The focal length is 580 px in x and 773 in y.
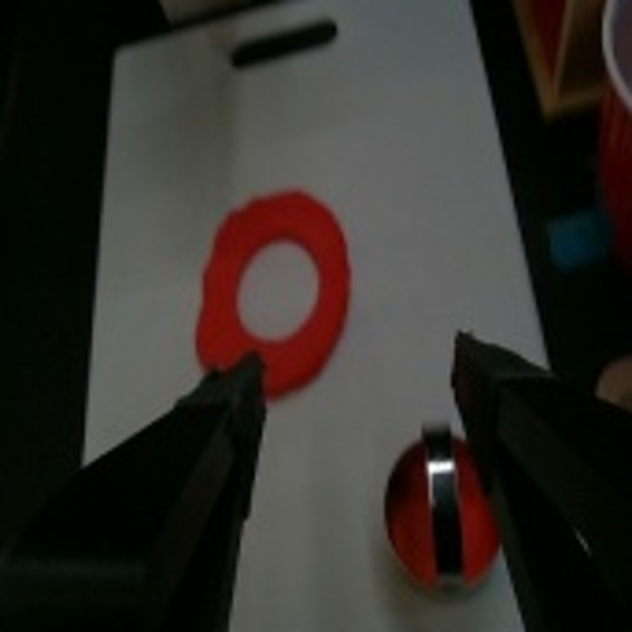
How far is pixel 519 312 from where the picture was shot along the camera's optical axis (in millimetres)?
315

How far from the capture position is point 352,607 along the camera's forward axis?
0.280 metres

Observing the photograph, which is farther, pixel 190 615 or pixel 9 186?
pixel 9 186

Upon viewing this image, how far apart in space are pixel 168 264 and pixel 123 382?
0.062 m

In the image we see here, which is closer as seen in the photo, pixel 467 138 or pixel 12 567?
pixel 12 567

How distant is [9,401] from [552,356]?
31.6 centimetres

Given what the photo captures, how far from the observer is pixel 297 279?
1.144 ft

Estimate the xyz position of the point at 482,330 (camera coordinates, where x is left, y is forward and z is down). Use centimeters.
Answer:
(-9.1, 31.6, 0.6)

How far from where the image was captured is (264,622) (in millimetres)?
286

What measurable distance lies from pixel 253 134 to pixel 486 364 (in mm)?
299

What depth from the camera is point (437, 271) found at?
333mm

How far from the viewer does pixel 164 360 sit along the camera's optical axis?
0.346 metres

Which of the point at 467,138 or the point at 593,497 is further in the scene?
the point at 467,138

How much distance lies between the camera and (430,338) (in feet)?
1.051

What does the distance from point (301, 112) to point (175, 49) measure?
0.116 meters

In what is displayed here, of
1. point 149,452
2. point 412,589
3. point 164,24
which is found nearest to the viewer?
point 149,452

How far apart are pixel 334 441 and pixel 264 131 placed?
0.566 feet

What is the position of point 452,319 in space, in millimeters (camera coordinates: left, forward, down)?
(-76, 321, 1)

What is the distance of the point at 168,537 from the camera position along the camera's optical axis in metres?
0.080

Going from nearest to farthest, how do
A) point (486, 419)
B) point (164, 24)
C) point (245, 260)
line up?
point (486, 419), point (245, 260), point (164, 24)

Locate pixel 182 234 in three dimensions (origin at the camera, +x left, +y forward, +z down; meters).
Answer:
(0.085, 0.376, -0.039)

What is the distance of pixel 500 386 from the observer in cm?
11.4

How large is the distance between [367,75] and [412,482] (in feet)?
0.708
